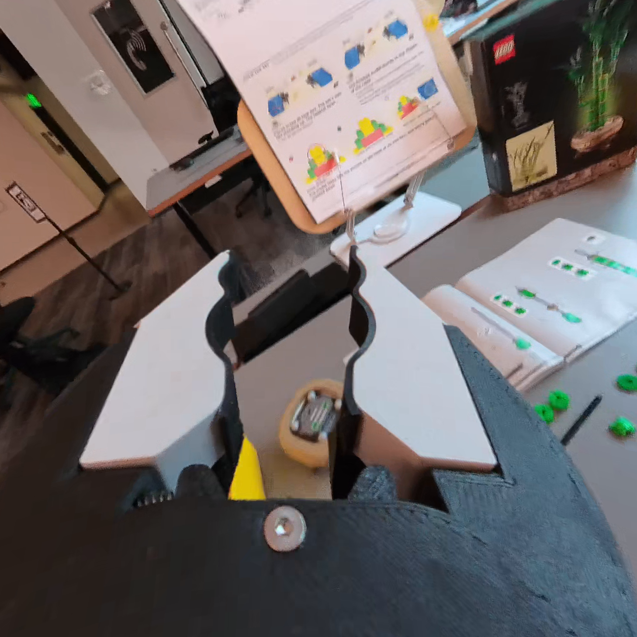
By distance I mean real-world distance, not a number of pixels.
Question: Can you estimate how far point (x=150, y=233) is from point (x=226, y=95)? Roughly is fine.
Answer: Roughly 2.1 metres in a straight line.

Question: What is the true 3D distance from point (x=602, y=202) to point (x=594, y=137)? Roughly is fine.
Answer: My estimate is 0.1 metres.

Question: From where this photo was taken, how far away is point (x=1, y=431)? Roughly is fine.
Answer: Approximately 2.2 metres.

